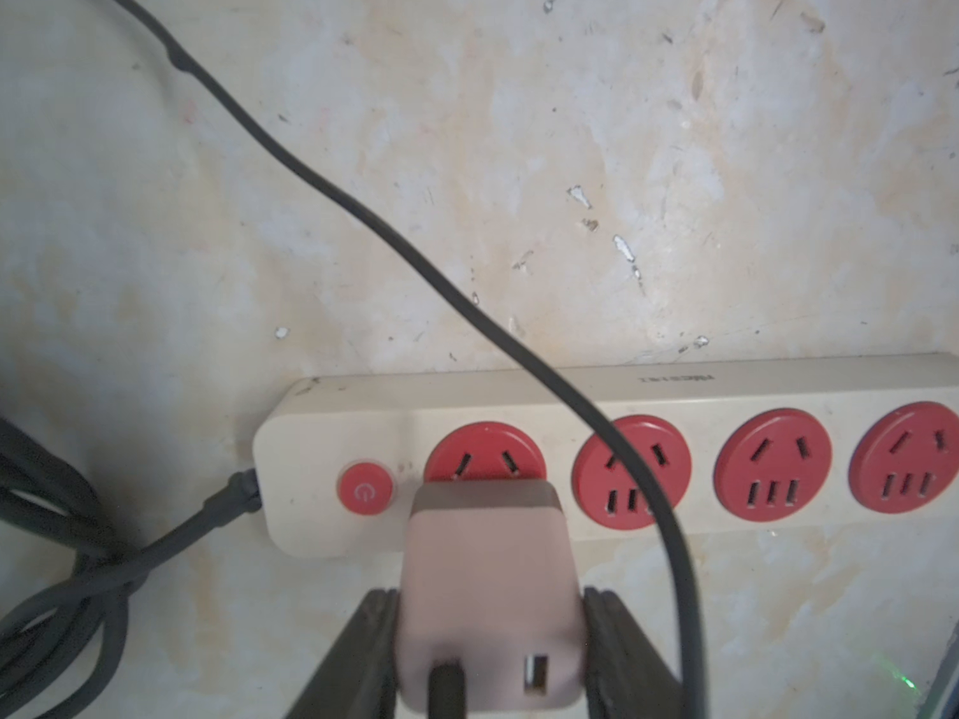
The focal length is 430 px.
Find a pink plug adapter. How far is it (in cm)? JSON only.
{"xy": [489, 590], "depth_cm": 8.4}
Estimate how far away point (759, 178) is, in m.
0.132
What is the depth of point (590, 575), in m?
0.172
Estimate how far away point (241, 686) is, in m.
0.173
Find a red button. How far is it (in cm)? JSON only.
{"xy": [364, 490], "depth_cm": 12.1}
